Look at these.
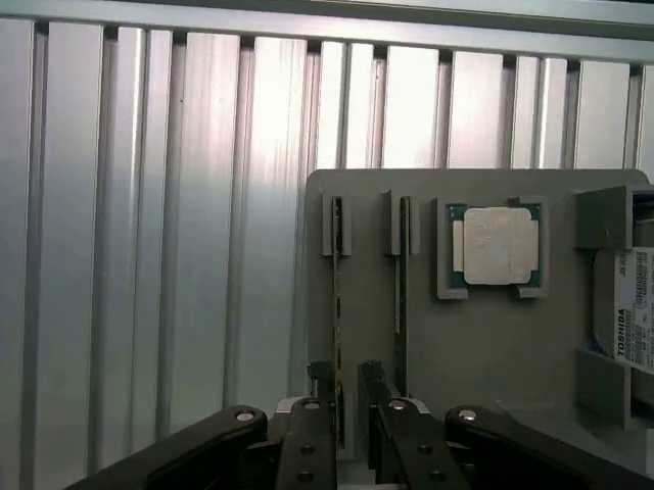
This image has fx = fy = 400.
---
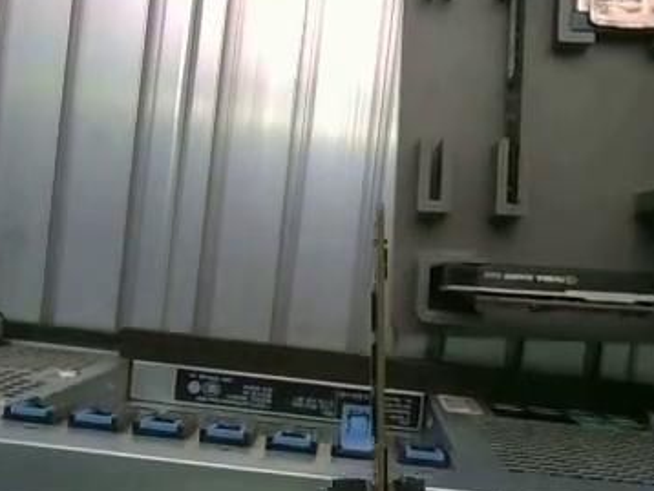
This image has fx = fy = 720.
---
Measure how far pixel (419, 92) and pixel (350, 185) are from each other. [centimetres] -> 6 cm.
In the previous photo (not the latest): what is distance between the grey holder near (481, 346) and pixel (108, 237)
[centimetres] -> 23 cm.
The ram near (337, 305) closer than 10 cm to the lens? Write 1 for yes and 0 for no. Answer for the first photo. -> 0
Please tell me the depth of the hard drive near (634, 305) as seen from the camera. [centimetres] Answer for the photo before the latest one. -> 20 cm.
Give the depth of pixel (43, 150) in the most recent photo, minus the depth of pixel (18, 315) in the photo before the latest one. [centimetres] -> 13 cm.
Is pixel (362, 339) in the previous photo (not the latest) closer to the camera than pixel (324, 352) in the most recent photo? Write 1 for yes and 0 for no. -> 1
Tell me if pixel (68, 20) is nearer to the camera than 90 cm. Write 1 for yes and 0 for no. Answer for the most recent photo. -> 1
